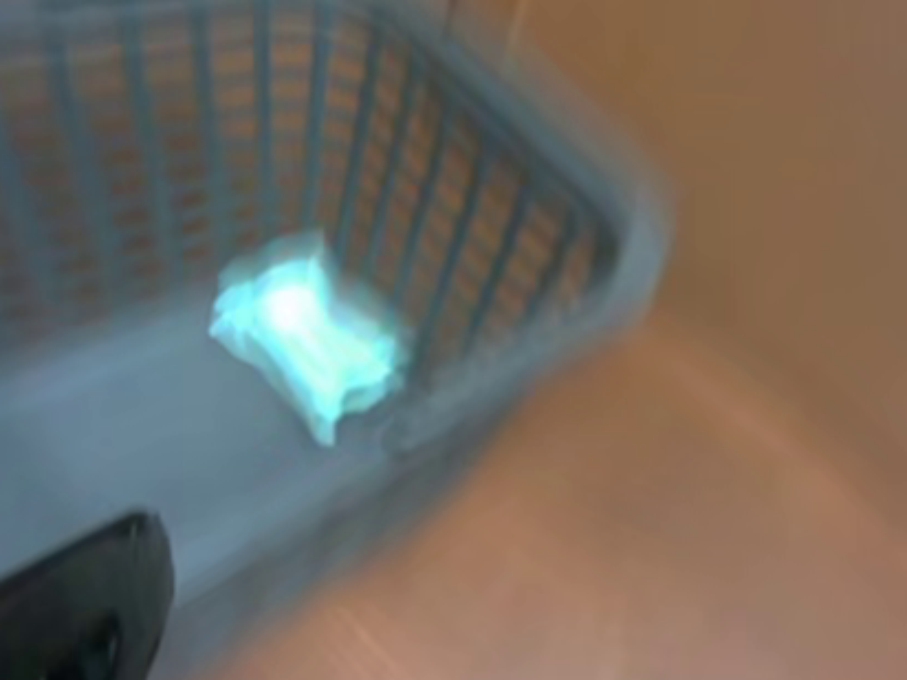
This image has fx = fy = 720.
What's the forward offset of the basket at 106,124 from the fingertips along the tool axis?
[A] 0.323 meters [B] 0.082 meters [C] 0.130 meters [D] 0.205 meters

A

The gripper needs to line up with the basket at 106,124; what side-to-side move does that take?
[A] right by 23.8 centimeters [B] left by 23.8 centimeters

B

